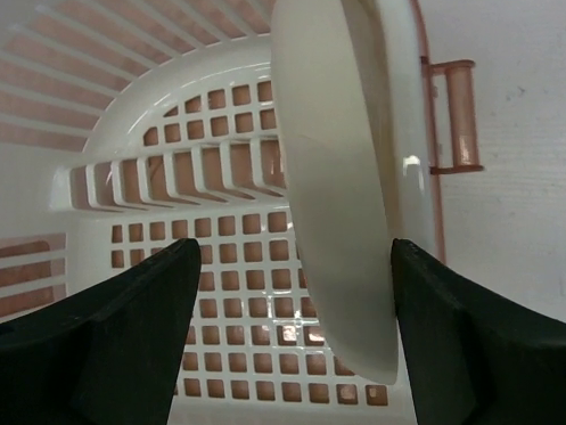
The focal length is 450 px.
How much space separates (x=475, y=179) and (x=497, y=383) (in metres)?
0.261

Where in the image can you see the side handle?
[456, 117]

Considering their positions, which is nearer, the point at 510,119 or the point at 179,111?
the point at 510,119

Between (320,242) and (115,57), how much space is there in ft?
0.814

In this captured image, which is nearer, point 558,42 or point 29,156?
point 558,42

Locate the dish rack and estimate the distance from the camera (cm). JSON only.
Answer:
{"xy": [114, 43], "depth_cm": 29.8}

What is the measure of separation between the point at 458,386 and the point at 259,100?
11.55 inches

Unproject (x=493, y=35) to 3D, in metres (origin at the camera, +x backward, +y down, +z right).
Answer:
(-0.290, -0.120, 0.144)

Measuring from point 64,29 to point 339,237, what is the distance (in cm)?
23.3

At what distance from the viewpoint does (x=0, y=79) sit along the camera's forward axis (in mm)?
298

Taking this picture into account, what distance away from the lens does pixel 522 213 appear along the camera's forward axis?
0.948ft

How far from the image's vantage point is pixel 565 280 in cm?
28.2

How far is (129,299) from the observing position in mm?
96

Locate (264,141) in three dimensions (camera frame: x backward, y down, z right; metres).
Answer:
(-0.320, -0.051, -0.013)

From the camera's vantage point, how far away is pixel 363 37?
16.2 centimetres

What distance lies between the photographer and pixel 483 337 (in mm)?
68

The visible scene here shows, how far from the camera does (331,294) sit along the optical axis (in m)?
0.149

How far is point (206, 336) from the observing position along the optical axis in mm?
372

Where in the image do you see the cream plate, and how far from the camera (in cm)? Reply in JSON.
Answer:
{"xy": [337, 181], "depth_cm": 14.1}
